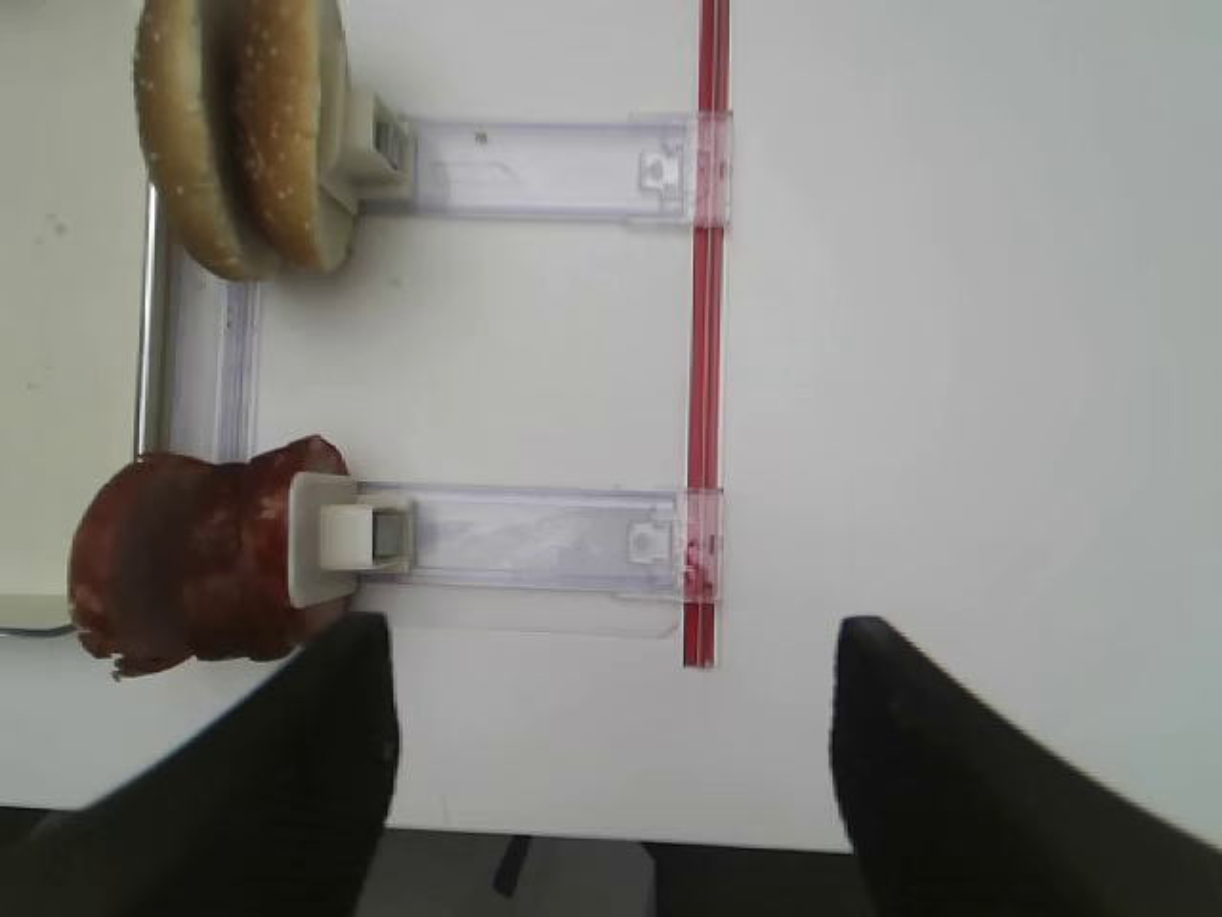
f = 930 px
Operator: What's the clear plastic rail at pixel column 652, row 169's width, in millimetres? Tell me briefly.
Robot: It measures about 33 mm.
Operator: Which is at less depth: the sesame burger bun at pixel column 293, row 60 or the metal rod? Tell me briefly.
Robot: Closer: the sesame burger bun
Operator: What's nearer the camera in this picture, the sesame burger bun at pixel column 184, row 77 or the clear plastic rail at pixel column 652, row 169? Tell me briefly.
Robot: The sesame burger bun is nearer the lens.
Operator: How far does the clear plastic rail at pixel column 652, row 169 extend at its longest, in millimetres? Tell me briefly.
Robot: Somewhere around 114 mm.
